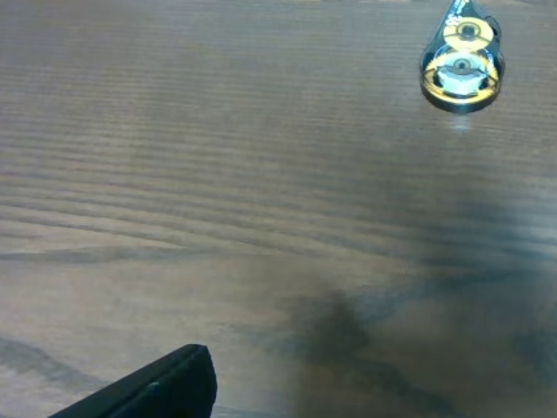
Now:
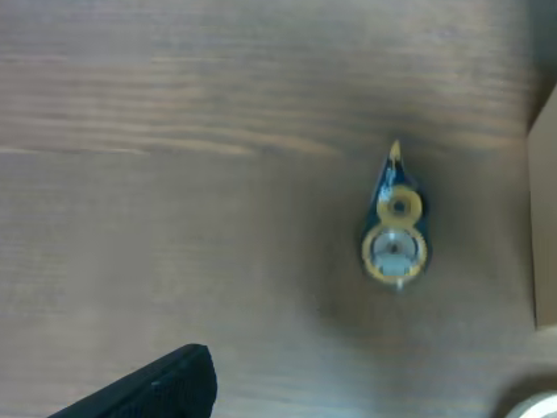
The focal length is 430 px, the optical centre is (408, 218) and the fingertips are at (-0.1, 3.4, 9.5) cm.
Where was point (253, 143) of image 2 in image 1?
out of view
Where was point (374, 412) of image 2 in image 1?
[436, 231]
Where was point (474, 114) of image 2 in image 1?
out of view
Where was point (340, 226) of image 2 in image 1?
[402, 58]
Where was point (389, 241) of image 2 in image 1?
[457, 62]
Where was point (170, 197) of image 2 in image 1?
[230, 32]
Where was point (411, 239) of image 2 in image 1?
[480, 60]
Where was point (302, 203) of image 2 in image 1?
[363, 40]
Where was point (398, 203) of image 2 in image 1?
[467, 28]
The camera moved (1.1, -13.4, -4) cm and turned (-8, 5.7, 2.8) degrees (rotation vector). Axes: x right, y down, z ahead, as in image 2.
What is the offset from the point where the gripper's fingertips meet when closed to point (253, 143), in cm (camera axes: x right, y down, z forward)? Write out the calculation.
In image 1: out of view, so can't triangulate
Depth ≈ 29.6 cm
Right of the camera = (x - centre x) * depth / focal length = (253 - 408) * 29.6 / 430 = -10.7 cm
Down from the camera = (y - centre y) * depth / focal length = (143 - 218) * 29.6 / 430 = -5.2 cm
From the fingertips = (right, down, depth) - fingertips = (-10.7, -5.2, 29.6) - (-0.1, 3.4, 9.5) = (-10.6, -8.6, 20.1) cm
Would closing now pinch that exact spot? no
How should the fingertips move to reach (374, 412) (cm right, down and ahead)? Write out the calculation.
In image 1: (436, 231)
Lens distortion: small
With the camera's turn undone = (436, 231) rotated by (8, -5.7, -2.8) degrees = (392, 170)
Disparity in y = 170 - 412 = -242 px
Pixels from centre = 170 - 218 = -48 px
Depth = (focal length * move down - pixels from centre * move ahead) / disparity = (430 * (-13.4) - (-48) * (-4)) / (-242) = (-5762 - 192) / (-242) = -5954 / (-242) = 24.6 cm
Right of the camera = (x - centre x) * depth / focal length = (374 - 408) * 24.6 / 430 = -1.9 cm
Down from the camera = (y - centre y) * depth / focal length = (412 - 218) * 24.6 / 430 = 11.1 cm
From the fingertips = (right, down, depth) - fingertips = (-1.9, 11.1, 24.6) - (-0.1, 3.4, 9.5) = (-1.8, 7.7, 15.1) cm
Would closing now pinch that exact spot? no
